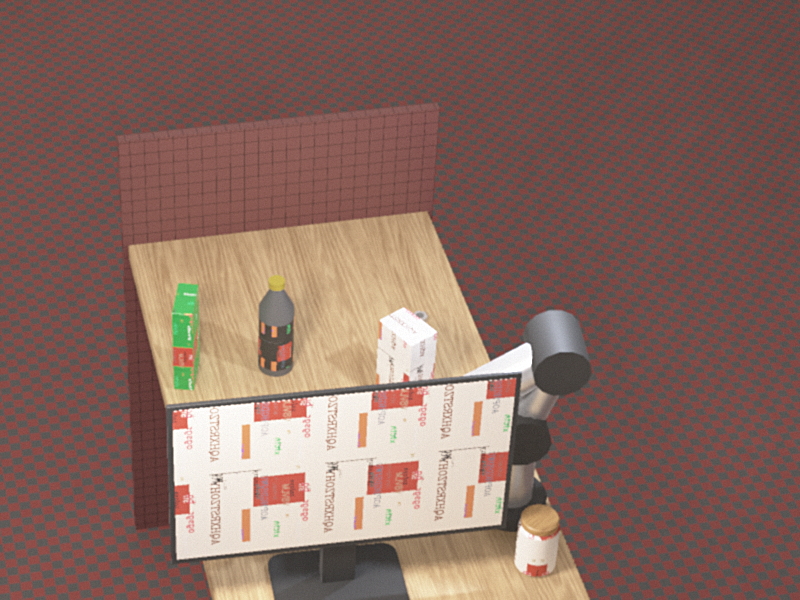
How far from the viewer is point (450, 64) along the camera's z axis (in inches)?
248.63

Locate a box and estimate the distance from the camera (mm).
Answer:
[405, 348], 3916 mm

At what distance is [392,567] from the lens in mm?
3680

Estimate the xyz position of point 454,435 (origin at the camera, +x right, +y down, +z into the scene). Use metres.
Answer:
(0.086, 0.214, 3.472)

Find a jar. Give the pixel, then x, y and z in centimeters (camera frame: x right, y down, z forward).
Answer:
(537, 540), at (22.7, 39.7, 363.0)

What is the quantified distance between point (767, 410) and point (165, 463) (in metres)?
1.469

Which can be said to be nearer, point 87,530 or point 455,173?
point 87,530

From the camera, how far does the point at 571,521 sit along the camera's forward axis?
16.124ft

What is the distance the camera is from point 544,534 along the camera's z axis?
3.625 meters

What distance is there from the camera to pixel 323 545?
11.728 ft

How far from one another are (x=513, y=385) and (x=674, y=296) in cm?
218.5

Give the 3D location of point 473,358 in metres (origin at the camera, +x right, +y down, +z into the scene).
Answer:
(0.138, 0.109, 4.116)

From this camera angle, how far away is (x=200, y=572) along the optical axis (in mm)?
4745

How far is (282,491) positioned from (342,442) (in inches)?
5.21

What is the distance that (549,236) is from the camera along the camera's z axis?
224.95 inches

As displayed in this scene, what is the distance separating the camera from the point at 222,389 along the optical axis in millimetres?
4018

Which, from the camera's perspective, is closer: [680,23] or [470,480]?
[470,480]

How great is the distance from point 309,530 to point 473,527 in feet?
0.905
